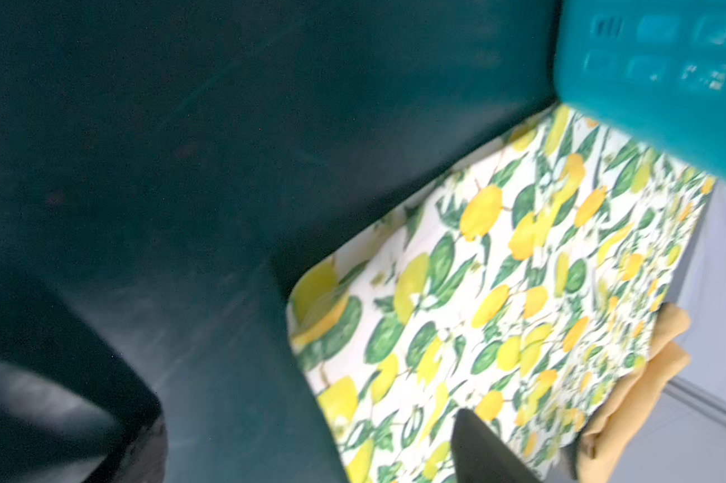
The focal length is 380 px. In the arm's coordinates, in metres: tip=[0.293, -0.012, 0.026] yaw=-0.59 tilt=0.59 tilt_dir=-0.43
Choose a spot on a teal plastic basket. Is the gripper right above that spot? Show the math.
Teal plastic basket: at (701, 56)
Going straight down, the gripper lands at: (265, 387)
Gap right in the picture ≈ 0.110 m
Gap up in the picture ≈ 0.084 m
Picture right, in the arm's axes = (cos(yaw), sin(yaw)) = (cos(-0.59), sin(-0.59)) = (0.831, -0.556)
Picture up, in the arm's axes = (-sin(yaw), cos(yaw)) = (0.556, 0.831)
Move = gap right × picture right + gap up × picture up = 0.110 × (0.831, -0.556) + 0.084 × (0.556, 0.831) = (0.138, 0.009) m
Goal = tip + move = (0.293, -0.012) + (0.138, 0.009) = (0.431, -0.003) m
Length of the move = √(0.138² + 0.009²) = 0.138 m
Lined up (within 0.02 m)? 0.138 ≥ 0.02, so no
